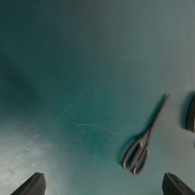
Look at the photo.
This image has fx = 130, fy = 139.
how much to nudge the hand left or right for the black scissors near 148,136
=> 9 cm to the right.
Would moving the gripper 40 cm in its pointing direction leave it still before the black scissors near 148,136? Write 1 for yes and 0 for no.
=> 0
